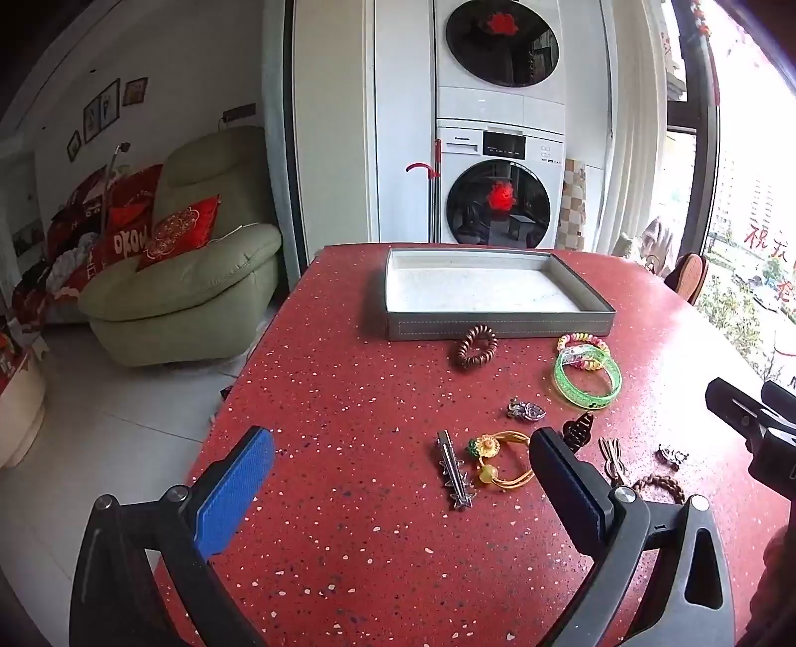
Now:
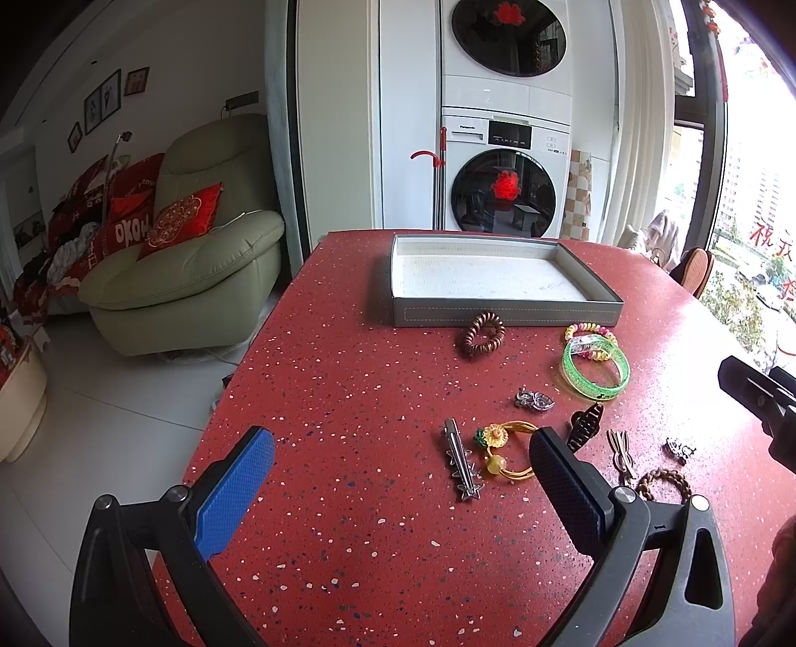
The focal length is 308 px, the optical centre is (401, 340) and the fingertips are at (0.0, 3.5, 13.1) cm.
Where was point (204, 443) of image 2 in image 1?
[204, 454]
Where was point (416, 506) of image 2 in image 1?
[410, 514]
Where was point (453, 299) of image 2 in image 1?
[447, 312]
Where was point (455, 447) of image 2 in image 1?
[448, 457]
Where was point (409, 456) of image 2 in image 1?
[403, 466]
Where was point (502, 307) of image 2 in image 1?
[495, 320]
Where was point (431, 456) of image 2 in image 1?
[424, 466]
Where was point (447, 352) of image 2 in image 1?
[440, 364]
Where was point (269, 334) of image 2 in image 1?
[267, 347]
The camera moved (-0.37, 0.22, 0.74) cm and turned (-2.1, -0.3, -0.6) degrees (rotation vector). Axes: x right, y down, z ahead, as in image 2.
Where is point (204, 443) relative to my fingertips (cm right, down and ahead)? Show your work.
Same point in image 1: (204, 454)
Lens distortion: too large to triangulate
Estimated depth ≈ 20.9 cm
Right of the camera ≈ -16.5 cm
Down from the camera ≈ 8.6 cm
From the fingertips = (right, down, depth) − fingertips = (-16.5, 8.6, 20.9) − (0.0, 3.5, 13.1) = (-16.5, 5.1, 7.8) cm
If I closed now, would that point be between the fingertips? no
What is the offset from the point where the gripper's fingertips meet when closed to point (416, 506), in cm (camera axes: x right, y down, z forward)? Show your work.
Same point in image 1: (410, 514)
Lens distortion: too large to triangulate
Estimated depth ≈ 17.8 cm
Right of the camera ≈ 1.0 cm
Down from the camera ≈ 10.7 cm
From the fingertips = (right, down, depth) − fingertips = (1.0, 10.7, 17.8) − (0.0, 3.5, 13.1) = (1.0, 7.2, 4.7) cm
If I closed now, would that point be between the fingertips? no
